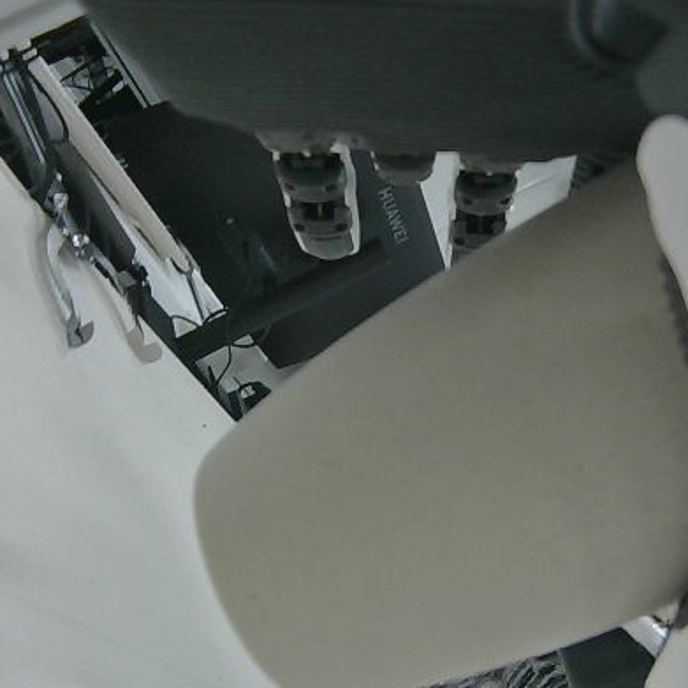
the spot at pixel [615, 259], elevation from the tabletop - 9 inches.
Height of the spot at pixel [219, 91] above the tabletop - 8 inches.
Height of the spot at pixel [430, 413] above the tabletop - 8 inches.
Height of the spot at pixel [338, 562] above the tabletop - 7 inches.
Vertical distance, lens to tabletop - 8 inches.
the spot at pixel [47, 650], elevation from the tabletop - 0 inches.
